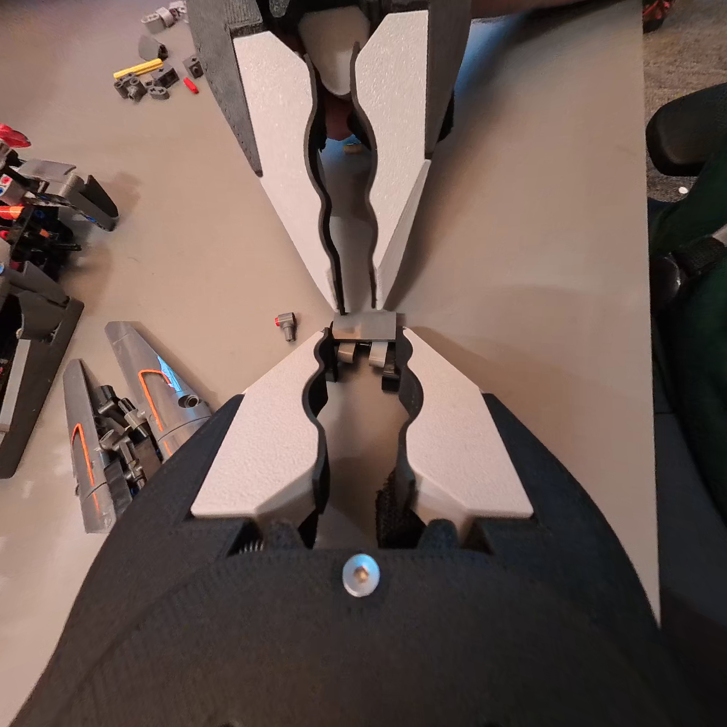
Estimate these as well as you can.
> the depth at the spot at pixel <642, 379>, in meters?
0.145 meters from the camera.
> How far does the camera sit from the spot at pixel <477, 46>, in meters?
Its depth is about 0.220 meters.
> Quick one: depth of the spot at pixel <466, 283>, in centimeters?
Maybe 16.8 centimeters.
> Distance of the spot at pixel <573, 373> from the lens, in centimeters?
Roughly 14.9 centimeters from the viewpoint.
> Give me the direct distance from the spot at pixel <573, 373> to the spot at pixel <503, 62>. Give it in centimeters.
Straight line: 22.4 centimeters.
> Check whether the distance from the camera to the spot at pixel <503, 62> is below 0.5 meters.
Yes
